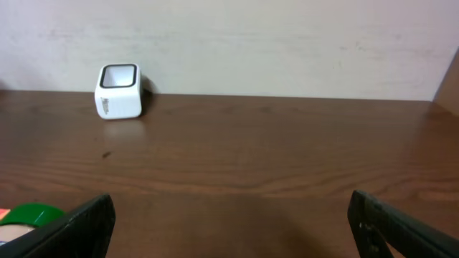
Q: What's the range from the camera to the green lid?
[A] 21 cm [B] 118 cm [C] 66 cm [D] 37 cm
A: A
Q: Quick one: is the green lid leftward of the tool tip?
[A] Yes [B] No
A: A
